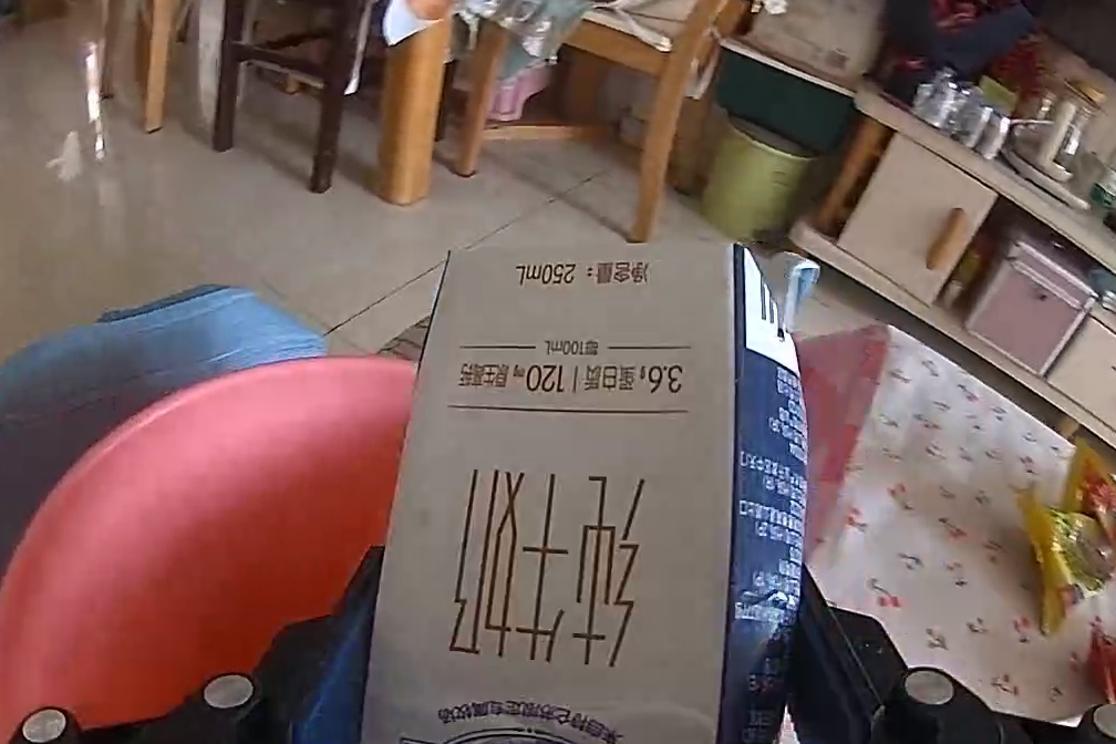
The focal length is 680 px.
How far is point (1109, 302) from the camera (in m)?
1.089
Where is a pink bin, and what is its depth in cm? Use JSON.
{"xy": [166, 613], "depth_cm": 19.7}
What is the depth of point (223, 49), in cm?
114.8
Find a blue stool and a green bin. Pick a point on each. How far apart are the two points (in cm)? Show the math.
Blue stool: at (66, 434), depth ≈ 22.9 cm
Green bin: at (757, 173), depth ≈ 138.5 cm
Difference in the image plane ≈ 76.9 cm
Depth difference = 138.5 - 22.9 = 115.6 cm
Straight-line distance = √(difference in the image plane² + depth difference²) = √(76.9² + 115.6²) = 138.8 cm
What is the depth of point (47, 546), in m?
0.150
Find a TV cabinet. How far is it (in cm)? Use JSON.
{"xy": [1032, 280], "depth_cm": 111.2}
